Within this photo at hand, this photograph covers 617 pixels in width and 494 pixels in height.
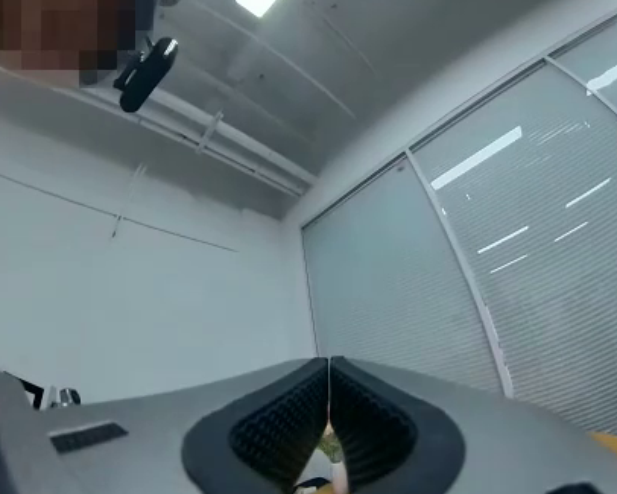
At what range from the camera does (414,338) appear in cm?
106.5

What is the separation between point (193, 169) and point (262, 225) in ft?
2.698

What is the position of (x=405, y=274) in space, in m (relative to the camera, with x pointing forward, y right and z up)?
(1.202, 0.534, -0.153)

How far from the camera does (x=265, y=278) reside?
6.092ft

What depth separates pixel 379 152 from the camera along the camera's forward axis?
1.562 metres

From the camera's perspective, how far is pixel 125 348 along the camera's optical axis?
1.020 m

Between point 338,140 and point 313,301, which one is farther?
point 338,140

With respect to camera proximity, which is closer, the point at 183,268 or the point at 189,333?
the point at 189,333

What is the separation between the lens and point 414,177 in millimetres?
1303

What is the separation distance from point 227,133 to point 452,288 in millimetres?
1753

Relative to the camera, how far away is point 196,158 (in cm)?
203.0

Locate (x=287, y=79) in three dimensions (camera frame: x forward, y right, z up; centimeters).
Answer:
(202.9, -23.1, 169.2)

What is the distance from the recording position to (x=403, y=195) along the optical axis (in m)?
1.334

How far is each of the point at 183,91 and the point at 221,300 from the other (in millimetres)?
2073

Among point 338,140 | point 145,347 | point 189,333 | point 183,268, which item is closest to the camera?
point 145,347

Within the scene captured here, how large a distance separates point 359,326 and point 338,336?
184mm

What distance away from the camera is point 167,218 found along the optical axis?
1.575 metres

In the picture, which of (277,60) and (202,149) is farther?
(277,60)

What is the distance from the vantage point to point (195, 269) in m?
1.527

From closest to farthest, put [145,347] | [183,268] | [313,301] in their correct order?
[145,347], [183,268], [313,301]

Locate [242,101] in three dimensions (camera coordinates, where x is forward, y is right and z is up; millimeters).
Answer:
(1861, -618, 1322)

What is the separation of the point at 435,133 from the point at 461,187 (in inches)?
17.58

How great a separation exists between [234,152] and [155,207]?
735mm
